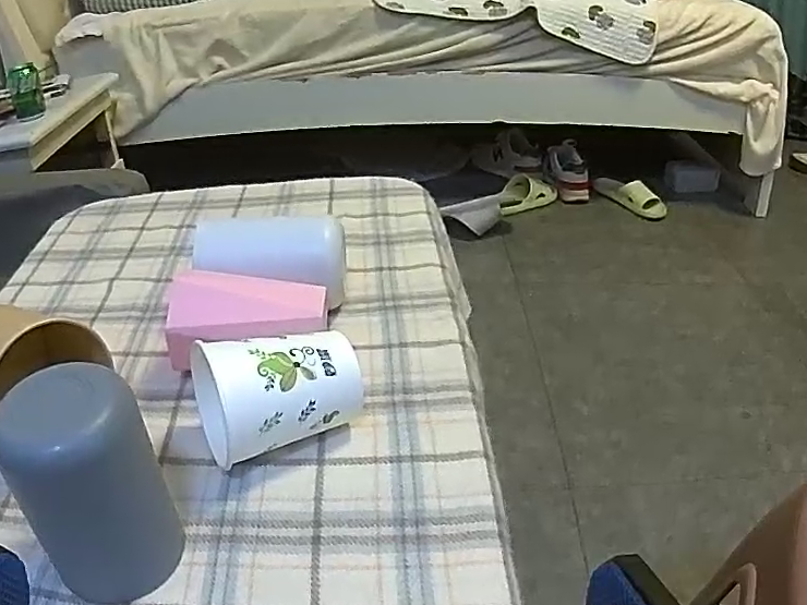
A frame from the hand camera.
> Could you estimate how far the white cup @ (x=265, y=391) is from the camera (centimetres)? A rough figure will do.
The white cup @ (x=265, y=391) sits about 34 cm away.
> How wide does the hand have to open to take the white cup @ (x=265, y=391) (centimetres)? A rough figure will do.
Around 6 cm, I'd say.
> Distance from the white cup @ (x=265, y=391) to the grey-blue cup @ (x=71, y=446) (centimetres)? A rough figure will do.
roughly 11 cm
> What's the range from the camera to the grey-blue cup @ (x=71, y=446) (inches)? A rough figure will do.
10 in from the camera.
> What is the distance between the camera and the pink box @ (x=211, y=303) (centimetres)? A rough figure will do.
Maybe 41 cm.
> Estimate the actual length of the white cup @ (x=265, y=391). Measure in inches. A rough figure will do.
4 in or so.
